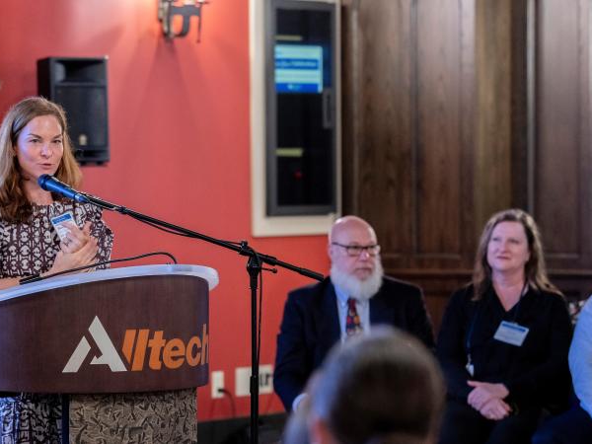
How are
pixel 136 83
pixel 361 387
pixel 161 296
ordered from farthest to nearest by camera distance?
pixel 136 83 → pixel 161 296 → pixel 361 387

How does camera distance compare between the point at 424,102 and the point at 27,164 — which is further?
the point at 424,102

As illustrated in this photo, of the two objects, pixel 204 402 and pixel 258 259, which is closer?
pixel 258 259

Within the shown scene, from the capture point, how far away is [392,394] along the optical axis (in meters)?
2.04

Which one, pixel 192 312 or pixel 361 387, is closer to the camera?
pixel 361 387

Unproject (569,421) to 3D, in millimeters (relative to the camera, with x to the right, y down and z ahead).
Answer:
(1103, 805, 7797)

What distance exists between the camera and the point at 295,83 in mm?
11191

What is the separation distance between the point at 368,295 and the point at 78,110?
208cm

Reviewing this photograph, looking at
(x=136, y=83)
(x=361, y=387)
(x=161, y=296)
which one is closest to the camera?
(x=361, y=387)

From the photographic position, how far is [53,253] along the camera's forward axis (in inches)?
196

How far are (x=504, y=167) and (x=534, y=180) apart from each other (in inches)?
10.9

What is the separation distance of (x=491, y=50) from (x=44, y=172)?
6.70 meters

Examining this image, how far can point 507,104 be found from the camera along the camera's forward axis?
11390mm

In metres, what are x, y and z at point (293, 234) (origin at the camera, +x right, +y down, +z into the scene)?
(-0.01, 0.07, 11.24)

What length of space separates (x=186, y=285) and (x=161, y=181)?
586 centimetres

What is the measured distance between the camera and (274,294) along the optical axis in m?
11.2

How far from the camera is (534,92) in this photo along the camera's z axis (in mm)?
11170

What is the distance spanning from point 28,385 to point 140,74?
6122 mm

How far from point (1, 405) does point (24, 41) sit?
505 centimetres

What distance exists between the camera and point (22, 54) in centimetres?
957

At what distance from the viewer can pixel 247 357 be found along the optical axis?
35.9ft

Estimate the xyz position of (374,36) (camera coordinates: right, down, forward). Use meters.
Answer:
(0.47, -1.10, 11.50)

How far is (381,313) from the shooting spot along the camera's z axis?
809 cm
